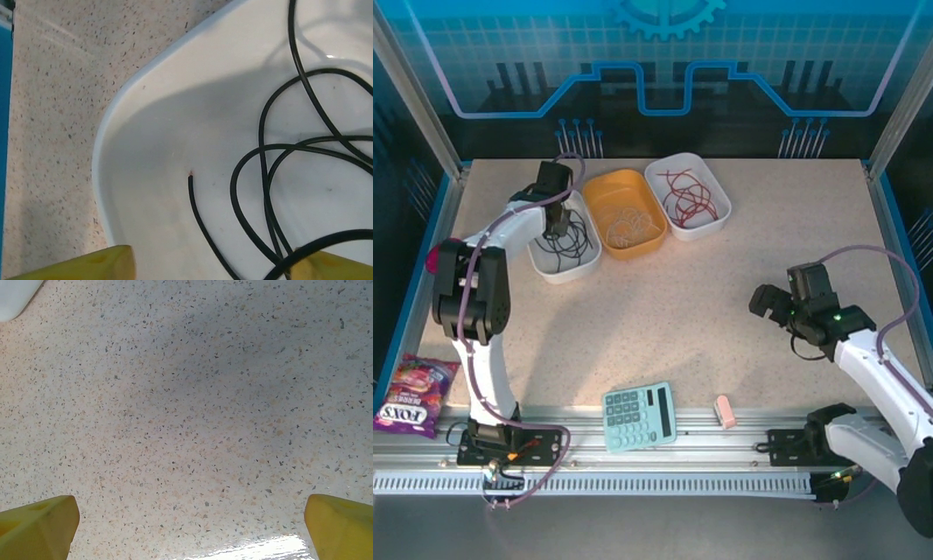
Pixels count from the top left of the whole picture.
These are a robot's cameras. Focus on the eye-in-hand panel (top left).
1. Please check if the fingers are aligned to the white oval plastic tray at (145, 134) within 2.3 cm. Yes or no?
no
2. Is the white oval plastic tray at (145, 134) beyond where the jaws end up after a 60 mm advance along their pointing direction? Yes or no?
yes
